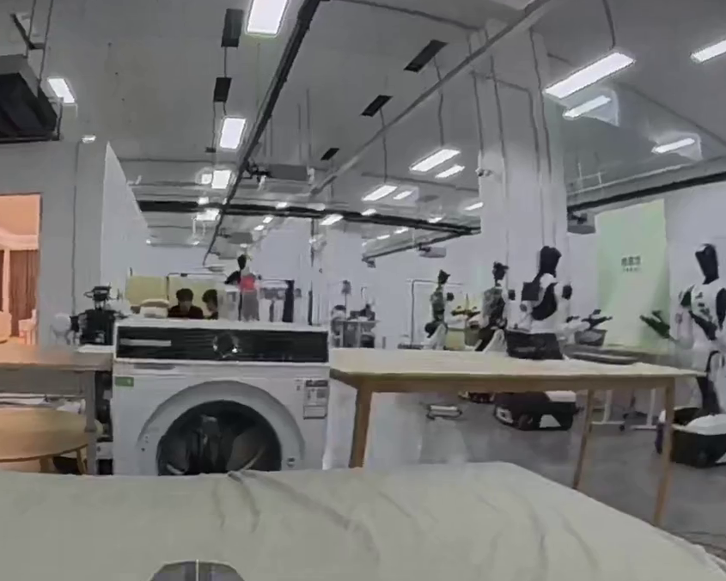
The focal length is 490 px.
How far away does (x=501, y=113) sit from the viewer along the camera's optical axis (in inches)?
269.45

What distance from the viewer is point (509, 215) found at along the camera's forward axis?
6.688m

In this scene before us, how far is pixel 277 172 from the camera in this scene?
826.4 centimetres

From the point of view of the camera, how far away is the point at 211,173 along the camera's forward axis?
835.4 centimetres

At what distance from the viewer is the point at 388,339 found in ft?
25.338

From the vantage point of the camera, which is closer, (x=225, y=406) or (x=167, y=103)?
(x=225, y=406)

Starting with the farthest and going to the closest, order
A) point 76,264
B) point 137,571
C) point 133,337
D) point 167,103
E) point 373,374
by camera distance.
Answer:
point 167,103, point 76,264, point 373,374, point 133,337, point 137,571

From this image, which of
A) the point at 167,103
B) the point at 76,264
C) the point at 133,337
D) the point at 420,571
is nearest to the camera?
the point at 420,571

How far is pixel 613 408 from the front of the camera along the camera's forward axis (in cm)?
456.8

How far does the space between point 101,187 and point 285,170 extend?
343.1 centimetres

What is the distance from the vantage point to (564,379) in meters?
1.593

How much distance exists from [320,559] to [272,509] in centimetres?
16.7

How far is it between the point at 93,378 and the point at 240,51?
7362 mm

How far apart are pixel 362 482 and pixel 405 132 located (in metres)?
8.556

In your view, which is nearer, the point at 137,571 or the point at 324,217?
the point at 137,571

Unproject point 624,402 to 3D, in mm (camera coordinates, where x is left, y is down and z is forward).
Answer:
(-2785, 1017, 4683)

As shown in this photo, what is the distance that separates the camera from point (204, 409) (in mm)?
1220

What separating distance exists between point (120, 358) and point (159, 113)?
8.136 m

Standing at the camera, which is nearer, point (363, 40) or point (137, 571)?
point (137, 571)

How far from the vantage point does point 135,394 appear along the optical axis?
113.6cm

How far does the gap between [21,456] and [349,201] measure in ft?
26.388

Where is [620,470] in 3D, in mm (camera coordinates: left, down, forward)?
(-1858, 1113, 3021)

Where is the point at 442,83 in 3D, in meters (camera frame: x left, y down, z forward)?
(-1.297, -2.961, 6.866)
